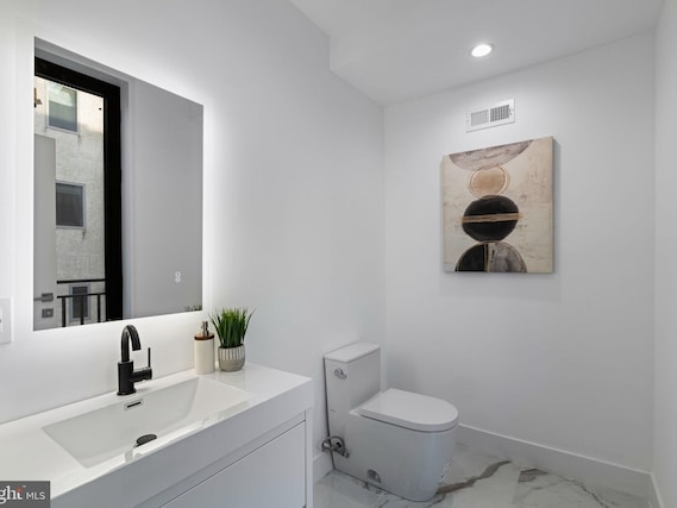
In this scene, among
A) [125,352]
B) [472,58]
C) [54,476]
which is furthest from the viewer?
[472,58]

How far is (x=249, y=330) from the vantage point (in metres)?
1.70

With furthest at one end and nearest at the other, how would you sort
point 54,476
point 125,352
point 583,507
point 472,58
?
1. point 472,58
2. point 583,507
3. point 125,352
4. point 54,476

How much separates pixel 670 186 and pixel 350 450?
6.75ft

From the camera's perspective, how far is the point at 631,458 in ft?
6.25

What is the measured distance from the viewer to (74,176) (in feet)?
3.89

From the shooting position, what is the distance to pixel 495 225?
2.29 m

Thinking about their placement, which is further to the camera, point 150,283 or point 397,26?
point 397,26

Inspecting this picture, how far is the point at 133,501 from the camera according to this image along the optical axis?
0.81 meters

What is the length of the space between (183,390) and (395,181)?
204 centimetres

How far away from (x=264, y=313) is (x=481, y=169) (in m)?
1.66

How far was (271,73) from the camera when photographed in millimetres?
1850

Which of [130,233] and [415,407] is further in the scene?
[415,407]

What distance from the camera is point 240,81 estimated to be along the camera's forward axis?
1.70 metres

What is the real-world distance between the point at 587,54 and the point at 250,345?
2466 millimetres

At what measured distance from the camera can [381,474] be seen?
1.95m

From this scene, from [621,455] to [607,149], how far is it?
1.70m

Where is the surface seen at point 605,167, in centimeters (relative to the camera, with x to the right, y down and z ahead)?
(151, -49, 198)

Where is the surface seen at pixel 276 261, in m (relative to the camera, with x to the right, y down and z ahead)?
(-0.32, 0.04, 1.86)

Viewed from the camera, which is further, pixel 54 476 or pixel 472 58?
pixel 472 58

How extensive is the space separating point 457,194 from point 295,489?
195cm

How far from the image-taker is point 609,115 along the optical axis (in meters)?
1.97

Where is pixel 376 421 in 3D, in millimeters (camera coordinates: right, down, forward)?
(209, 915, 1947)
